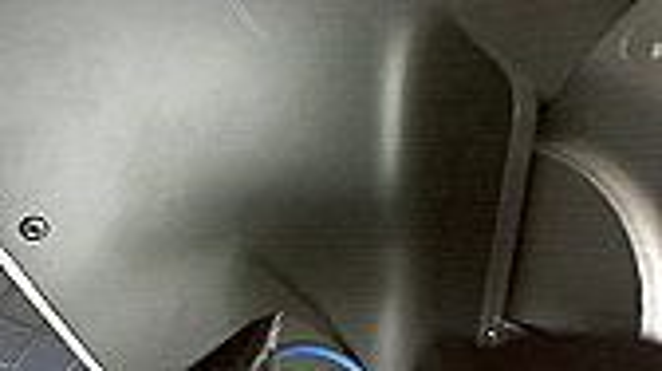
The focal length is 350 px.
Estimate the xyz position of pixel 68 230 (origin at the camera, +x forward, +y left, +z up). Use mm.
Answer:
(130, 96, -13)

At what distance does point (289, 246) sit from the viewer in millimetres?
155

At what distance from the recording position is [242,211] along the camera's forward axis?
147 millimetres

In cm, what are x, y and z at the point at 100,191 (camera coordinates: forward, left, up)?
(13.3, 8.5, 0.1)

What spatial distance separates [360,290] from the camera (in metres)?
0.167

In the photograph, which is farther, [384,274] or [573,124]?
[384,274]

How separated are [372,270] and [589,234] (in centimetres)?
8.6

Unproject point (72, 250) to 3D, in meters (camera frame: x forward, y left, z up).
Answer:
(0.131, 0.095, -0.021)

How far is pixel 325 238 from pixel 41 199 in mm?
110

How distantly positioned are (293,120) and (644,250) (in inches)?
5.03

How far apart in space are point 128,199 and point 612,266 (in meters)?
0.170

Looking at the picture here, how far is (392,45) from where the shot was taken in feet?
0.526

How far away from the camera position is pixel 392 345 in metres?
0.172

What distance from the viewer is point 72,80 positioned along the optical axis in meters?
0.128

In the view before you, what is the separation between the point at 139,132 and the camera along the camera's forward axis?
0.135 metres

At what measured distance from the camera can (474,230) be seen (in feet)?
0.470

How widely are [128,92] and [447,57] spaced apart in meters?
0.130

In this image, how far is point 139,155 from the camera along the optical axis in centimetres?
13.6

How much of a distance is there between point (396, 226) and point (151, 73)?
122mm

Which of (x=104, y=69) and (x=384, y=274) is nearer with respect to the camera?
(x=104, y=69)
